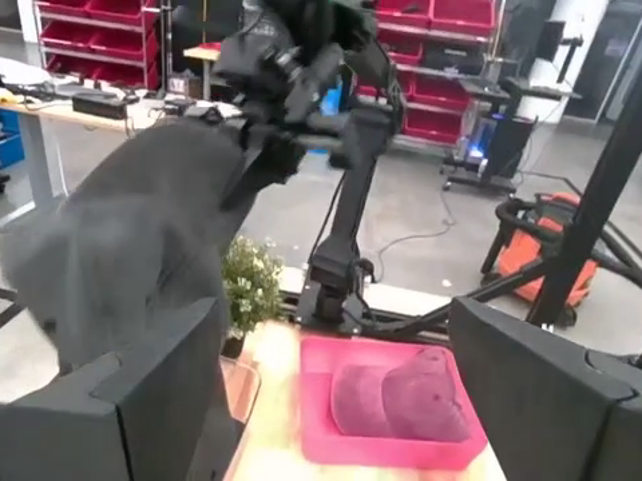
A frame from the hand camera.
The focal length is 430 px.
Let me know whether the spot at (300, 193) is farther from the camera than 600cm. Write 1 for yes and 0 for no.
0
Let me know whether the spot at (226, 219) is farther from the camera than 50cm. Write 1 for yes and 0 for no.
0
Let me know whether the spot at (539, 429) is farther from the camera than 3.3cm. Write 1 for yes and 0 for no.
1
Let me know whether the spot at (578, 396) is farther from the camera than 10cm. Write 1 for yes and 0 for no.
0
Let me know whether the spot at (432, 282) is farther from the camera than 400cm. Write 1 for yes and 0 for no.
0
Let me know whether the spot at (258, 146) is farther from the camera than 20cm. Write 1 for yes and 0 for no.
1
